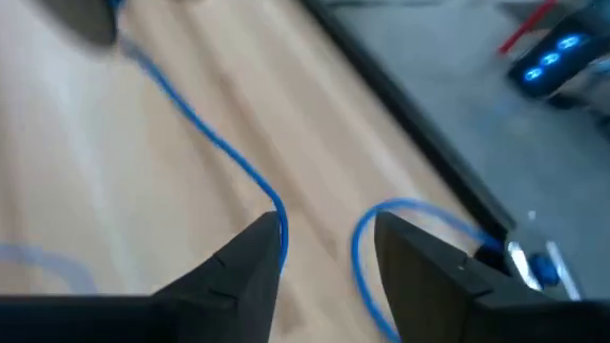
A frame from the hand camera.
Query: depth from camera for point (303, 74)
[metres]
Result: Around 0.345 metres
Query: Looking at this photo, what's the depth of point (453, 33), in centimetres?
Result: Around 244.6 centimetres
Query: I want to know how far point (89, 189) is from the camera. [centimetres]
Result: Around 21.1 centimetres
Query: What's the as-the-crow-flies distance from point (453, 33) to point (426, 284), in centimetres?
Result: Around 278.1 centimetres
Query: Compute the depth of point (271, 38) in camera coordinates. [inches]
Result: Around 14.1 inches
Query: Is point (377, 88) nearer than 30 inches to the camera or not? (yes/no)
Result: Yes
